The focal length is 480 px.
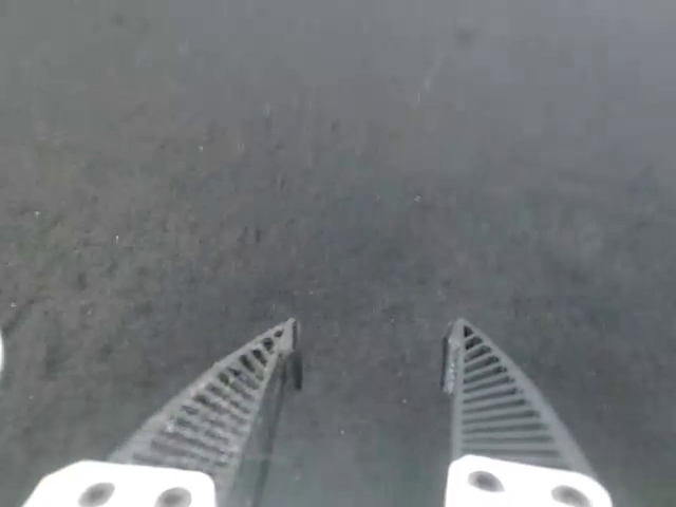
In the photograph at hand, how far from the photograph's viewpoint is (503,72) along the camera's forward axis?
27.7 cm

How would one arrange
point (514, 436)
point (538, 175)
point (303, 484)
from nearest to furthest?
point (514, 436) → point (303, 484) → point (538, 175)

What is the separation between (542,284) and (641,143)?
106mm

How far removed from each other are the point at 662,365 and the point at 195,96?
0.264 meters

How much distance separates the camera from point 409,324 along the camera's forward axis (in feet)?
0.665

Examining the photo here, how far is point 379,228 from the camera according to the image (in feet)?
0.744

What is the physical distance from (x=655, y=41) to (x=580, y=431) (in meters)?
0.246

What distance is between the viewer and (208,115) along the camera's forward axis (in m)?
0.267

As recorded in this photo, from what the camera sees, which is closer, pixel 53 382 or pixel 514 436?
pixel 514 436

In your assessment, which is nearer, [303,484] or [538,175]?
[303,484]

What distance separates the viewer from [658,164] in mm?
242

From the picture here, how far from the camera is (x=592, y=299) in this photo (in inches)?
8.14

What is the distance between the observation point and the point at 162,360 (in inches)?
7.80

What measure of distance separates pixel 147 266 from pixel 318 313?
0.272ft

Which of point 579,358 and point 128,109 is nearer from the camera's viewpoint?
point 579,358

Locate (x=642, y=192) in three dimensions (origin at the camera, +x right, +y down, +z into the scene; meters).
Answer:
(0.153, -0.028, 0.234)

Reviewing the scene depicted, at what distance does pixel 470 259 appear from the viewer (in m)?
0.217

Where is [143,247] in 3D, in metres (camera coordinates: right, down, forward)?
(-0.088, -0.001, 0.225)

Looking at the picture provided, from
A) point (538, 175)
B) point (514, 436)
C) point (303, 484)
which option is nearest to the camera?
point (514, 436)

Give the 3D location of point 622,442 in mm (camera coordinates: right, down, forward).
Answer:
(110, 72, 178)

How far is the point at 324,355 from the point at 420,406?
0.141ft

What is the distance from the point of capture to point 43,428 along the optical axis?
18.6 centimetres

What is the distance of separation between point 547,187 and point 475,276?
0.064 m
